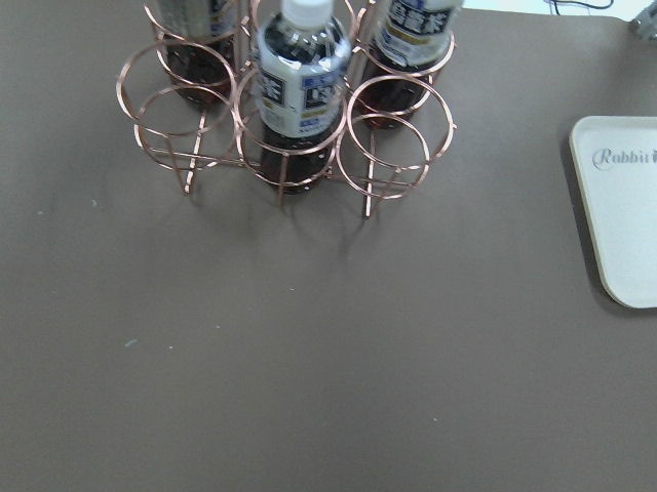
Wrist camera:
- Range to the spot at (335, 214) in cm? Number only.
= 47.2
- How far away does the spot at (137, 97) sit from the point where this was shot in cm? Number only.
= 47.7
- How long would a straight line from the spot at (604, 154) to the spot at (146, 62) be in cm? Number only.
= 50.6
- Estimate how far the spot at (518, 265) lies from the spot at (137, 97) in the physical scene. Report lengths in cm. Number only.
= 41.9
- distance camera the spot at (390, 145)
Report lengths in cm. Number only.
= 50.2
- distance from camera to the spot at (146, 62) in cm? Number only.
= 49.0
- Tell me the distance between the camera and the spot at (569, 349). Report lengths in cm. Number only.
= 46.6
